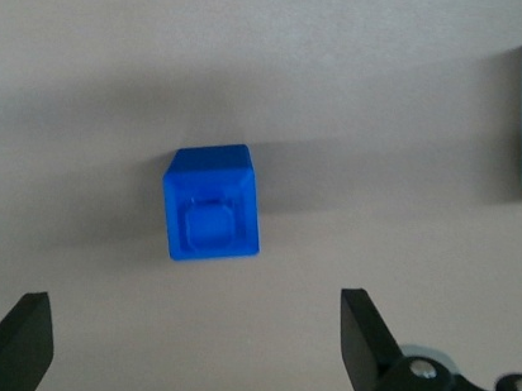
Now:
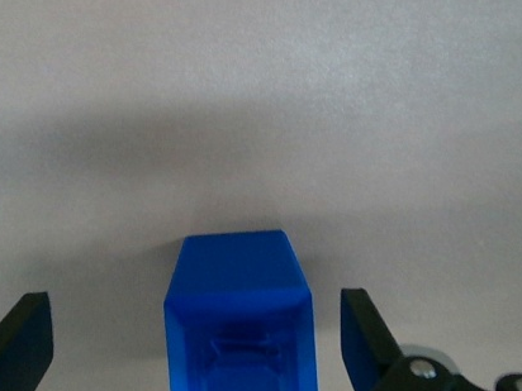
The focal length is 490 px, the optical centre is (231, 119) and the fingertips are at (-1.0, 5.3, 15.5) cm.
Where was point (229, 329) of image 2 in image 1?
[203, 193]
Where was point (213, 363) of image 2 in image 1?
[192, 206]
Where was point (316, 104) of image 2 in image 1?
[269, 55]
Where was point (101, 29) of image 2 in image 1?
[115, 1]
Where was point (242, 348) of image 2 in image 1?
[210, 202]
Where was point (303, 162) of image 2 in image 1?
[260, 96]
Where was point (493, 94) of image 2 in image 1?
[394, 48]
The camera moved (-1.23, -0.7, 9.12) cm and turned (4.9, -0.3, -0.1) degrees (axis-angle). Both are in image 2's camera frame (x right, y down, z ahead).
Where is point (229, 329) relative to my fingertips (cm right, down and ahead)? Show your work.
Match in image 1: (203, 193)
Lens distortion: small
With the camera's turn undone = (203, 193) rotated by (-4.9, 0.3, 0.1) degrees = (205, 236)
Parallax in y = 236 - 329 = -93 px
Pixels from centre = 236 - 119 = 117 px
Depth = (focal length * move down - pixels from centre * move ahead) / parallax = (490 * (-0.7) - 117 * 9.12) / (-93) = (-343 - 1067.04) / (-93) = -1410.04 / (-93) = 15.2 cm
Right of the camera = (x - centre x) * depth / focal length = (229 - 231) * 15.2 / 490 = -0.1 cm
Down from the camera = (y - centre y) * depth / focal length = (329 - 119) * 15.2 / 490 = 6.5 cm
Offset = (right, down, depth) - fingertips = (-0.1, 6.5, 15.2) - (-1.0, 5.3, 15.5) = (0.9, 1.2, -0.3) cm
Between the fingers? maybe
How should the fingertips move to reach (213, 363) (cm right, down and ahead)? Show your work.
Match in image 1: (192, 206)
Lens distortion: small
With the camera's turn undone = (192, 206) rotated by (-4.9, 0.3, 0.1) degrees = (194, 250)
Parallax in y = 250 - 363 = -113 px
Pixels from centre = 250 - 119 = 131 px
Depth = (focal length * move down - pixels from centre * move ahead) / parallax = (490 * (-0.7) - 131 * 9.12) / (-113) = (-343 - 1194.72) / (-113) = -1537.72 / (-113) = 13.6 cm
Right of the camera = (x - centre x) * depth / focal length = (213 - 231) * 13.6 / 490 = -0.5 cm
Down from the camera = (y - centre y) * depth / focal length = (363 - 119) * 13.6 / 490 = 6.8 cm
Offset = (right, down, depth) - fingertips = (-0.5, 6.8, 13.6) - (-1.0, 5.3, 15.5) = (0.5, 1.5, -1.9) cm
Between the fingers? maybe
